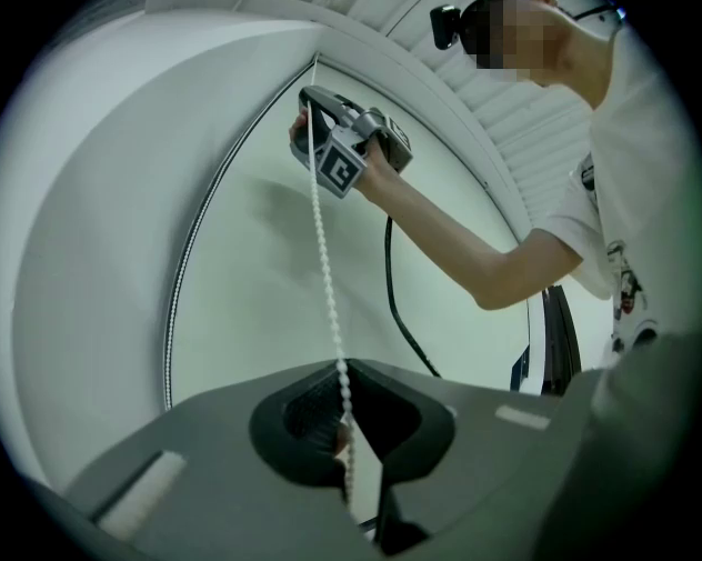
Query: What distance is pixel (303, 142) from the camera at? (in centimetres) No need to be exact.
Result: 19 cm
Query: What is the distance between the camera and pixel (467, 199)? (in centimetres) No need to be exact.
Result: 80 cm
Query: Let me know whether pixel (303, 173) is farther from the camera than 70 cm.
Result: no
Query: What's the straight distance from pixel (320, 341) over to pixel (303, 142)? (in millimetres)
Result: 296 mm
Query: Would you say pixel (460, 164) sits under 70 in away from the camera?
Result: yes
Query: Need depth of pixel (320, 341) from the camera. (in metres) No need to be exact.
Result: 0.25 m
